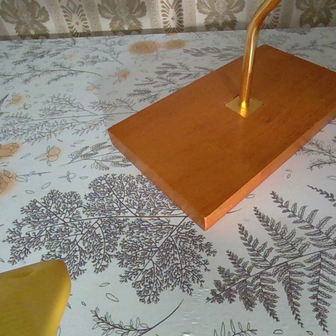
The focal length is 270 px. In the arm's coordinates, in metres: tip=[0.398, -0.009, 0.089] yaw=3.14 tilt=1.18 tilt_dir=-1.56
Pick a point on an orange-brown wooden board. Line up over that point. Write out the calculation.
Orange-brown wooden board: pixel (234, 133)
Where the gripper would land: (209, 326)
Error right in the picture ~ 0.026 m
Error up in the picture ~ 0.136 m
Picture right, in the arm's axes = (cos(yaw), sin(yaw)) = (cos(3.14), sin(3.14)) = (-1.000, 0.002)
Picture up, in the arm's axes = (-sin(yaw), cos(yaw)) = (-0.002, -1.000)
Move = error right * picture right + error up * picture up = 0.026 * (-1.000, 0.002) + 0.136 * (-0.002, -1.000) = (-0.026, -0.136) m
Target = tip + move = (0.398, -0.009) + (-0.026, -0.136) = (0.372, -0.145) m
Length of the move = sqrt((-0.026)**2 + (-0.136)**2) = 0.138 m
Lined up to begin with (within 0.02 m)? 0.138 >= 0.02, so no
